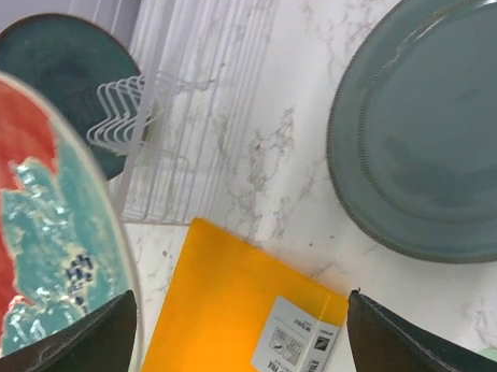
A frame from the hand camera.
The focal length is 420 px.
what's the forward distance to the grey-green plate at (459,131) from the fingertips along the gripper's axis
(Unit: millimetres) 163 millimetres
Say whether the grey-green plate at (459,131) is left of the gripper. no
